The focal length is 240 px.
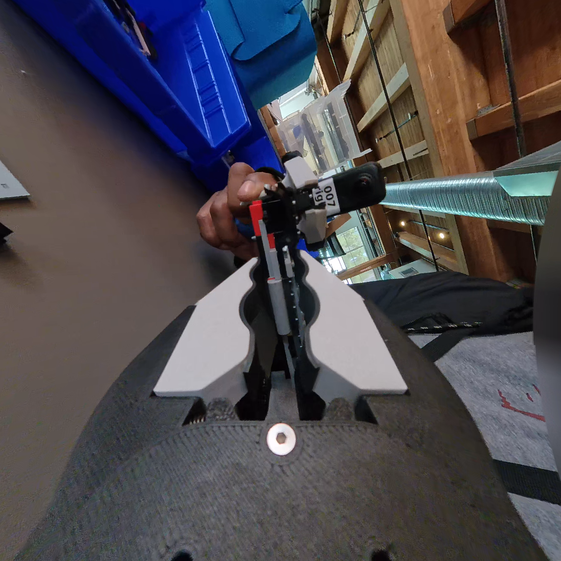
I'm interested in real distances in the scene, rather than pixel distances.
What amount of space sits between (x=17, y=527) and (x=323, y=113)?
1905 millimetres

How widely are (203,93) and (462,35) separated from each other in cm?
424.4

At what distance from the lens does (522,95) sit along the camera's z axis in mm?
2511

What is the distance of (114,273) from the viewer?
15.7 centimetres

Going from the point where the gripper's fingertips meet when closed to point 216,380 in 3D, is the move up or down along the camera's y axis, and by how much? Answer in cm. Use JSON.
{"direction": "down", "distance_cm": 4.4}

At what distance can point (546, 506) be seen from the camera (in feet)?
0.438

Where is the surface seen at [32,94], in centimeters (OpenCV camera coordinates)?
(-15.9, -11.9, 15.1)

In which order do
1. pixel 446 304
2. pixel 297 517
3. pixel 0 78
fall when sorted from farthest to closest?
pixel 446 304 > pixel 0 78 > pixel 297 517

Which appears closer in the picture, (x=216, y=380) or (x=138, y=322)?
(x=216, y=380)

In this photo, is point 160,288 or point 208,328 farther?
point 160,288

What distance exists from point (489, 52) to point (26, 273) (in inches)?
177.73

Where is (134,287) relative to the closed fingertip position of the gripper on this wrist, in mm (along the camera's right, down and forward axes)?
(-104, 21, 15)

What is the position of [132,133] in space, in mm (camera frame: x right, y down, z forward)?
(-150, -149, 238)

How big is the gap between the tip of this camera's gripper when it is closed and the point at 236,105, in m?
0.257

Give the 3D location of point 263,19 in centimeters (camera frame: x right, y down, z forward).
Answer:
(-3.1, -47.7, 43.0)

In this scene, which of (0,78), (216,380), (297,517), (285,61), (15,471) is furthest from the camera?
(285,61)

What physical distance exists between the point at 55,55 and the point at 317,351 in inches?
11.44

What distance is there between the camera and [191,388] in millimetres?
64

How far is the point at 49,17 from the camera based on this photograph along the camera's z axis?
0.555 ft

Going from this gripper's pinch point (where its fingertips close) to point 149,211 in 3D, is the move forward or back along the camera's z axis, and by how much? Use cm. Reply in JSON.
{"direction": "forward", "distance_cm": 6.4}

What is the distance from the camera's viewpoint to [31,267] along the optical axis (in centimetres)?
11.5

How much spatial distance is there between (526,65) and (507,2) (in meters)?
0.619

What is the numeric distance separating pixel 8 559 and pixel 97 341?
0.260 ft

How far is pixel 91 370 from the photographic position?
122 millimetres

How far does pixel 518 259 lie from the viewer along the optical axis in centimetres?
347.4

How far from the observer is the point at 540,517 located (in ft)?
0.430

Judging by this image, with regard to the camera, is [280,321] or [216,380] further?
[280,321]
